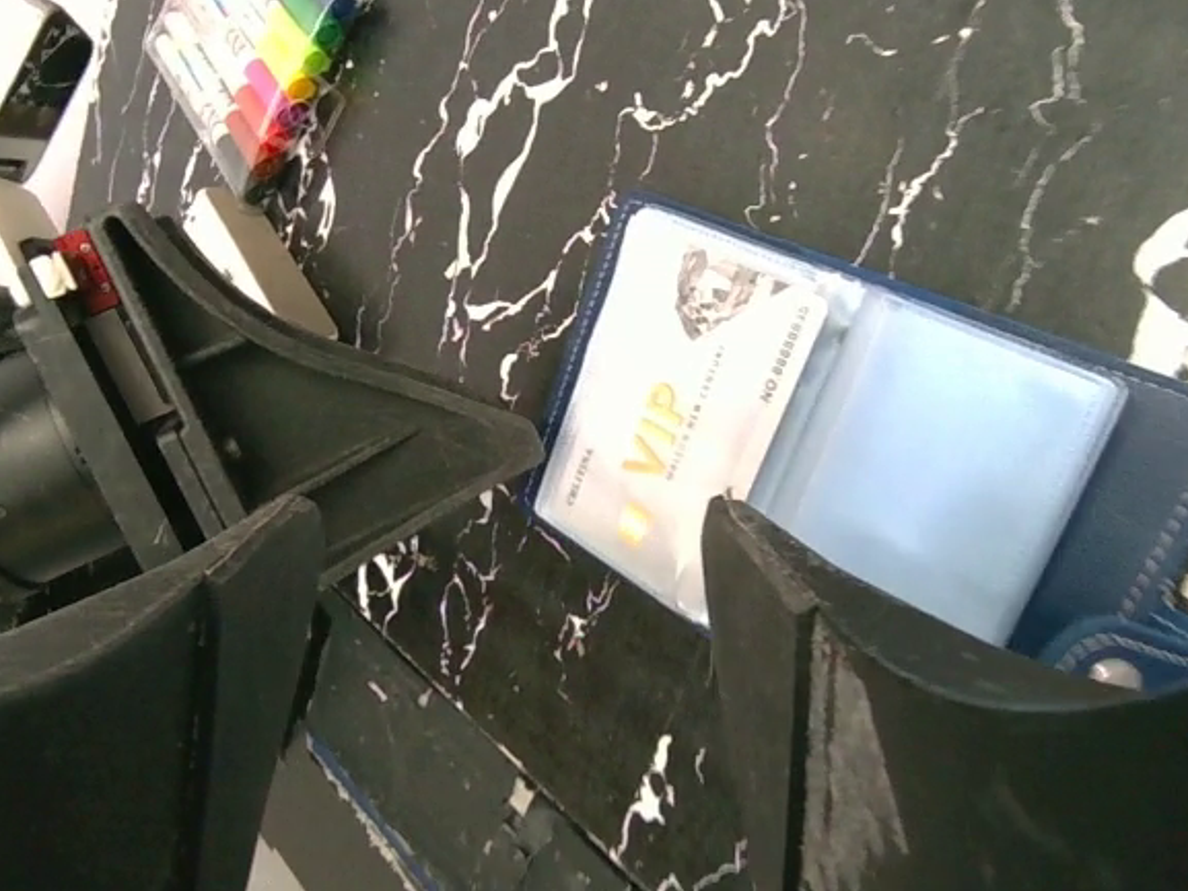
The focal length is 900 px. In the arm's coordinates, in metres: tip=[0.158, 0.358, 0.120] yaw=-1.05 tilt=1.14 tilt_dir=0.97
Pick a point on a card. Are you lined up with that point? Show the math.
Card: pixel (668, 424)
Spot straight below the gripper: (801, 504)
Gap right in the picture ~ -0.029 m
Gap up in the picture ~ 0.021 m
Picture right, in the arm's axes = (cos(yaw), sin(yaw)) = (cos(-1.05), sin(-1.05)) = (0.498, -0.867)
Picture up, in the arm's axes = (-sin(yaw), cos(yaw)) = (0.867, 0.498)
Move = gap right * picture right + gap up * picture up = -0.029 * (0.498, -0.867) + 0.021 * (0.867, 0.498) = (0.004, 0.036) m
Target = tip + move = (0.158, 0.358) + (0.004, 0.036) = (0.162, 0.394) m
Distance to move = sqrt(0.004**2 + 0.036**2) = 0.036 m
Lined up (within 0.02 m)? 0.036 >= 0.02, so no
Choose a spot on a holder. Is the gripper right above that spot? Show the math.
Holder: pixel (1151, 476)
Spot straight below the gripper: (801, 504)
Gap right in the picture ~ 0.075 m
Gap up in the picture ~ 0.006 m
Picture right, in the arm's axes = (cos(yaw), sin(yaw)) = (cos(-1.05), sin(-1.05)) = (0.498, -0.867)
Picture up, in the arm's axes = (-sin(yaw), cos(yaw)) = (0.867, 0.498)
Move = gap right * picture right + gap up * picture up = 0.075 * (0.498, -0.867) + 0.006 * (0.867, 0.498) = (0.043, -0.062) m
Target = tip + move = (0.158, 0.358) + (0.043, -0.062) = (0.201, 0.296) m
Distance to move = sqrt(0.043**2 + (-0.062)**2) = 0.075 m
Lined up (within 0.02 m)? 0.075 >= 0.02, so no
